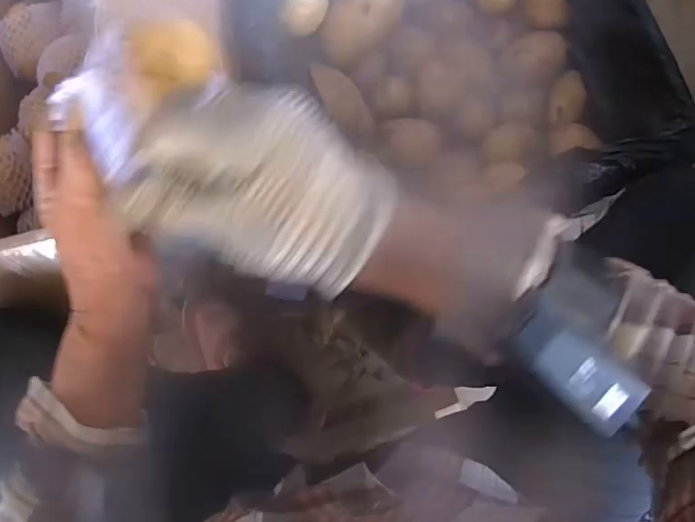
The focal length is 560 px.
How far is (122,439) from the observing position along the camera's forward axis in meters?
0.295

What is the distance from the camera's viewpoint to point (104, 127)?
0.236 metres

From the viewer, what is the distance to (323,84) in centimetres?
53.2

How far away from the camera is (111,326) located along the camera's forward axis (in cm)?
28.5

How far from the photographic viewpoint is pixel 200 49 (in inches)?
11.72

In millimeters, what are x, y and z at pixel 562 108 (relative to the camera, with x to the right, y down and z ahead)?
(246, -165, 576)

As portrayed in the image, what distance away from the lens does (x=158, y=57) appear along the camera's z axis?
277 mm

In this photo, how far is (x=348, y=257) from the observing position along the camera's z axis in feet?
0.766

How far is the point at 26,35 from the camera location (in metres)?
0.608

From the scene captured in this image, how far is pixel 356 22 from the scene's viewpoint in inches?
21.42
